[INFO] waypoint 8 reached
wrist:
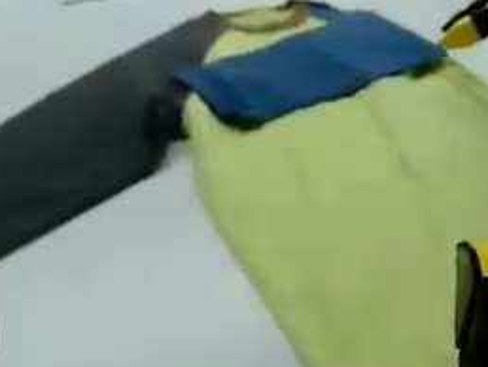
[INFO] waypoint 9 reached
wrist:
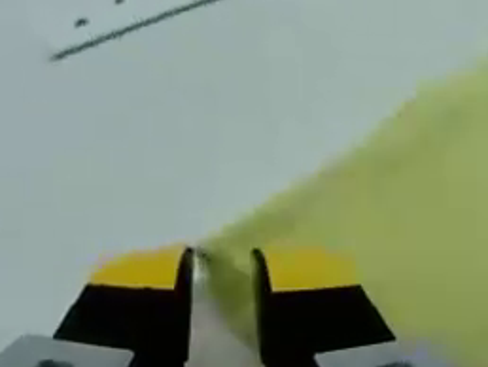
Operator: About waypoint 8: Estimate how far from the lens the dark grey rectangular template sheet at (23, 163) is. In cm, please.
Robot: 25.8
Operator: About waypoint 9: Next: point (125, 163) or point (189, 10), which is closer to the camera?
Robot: point (125, 163)
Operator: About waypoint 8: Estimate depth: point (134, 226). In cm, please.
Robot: 24.1
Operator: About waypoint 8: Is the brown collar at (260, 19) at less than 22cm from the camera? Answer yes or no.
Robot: No.
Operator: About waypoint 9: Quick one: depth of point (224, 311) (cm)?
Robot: 13.7
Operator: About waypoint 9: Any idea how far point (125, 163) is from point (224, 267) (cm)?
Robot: 6.9
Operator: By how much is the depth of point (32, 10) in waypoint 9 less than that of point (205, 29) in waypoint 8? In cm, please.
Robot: 14.3
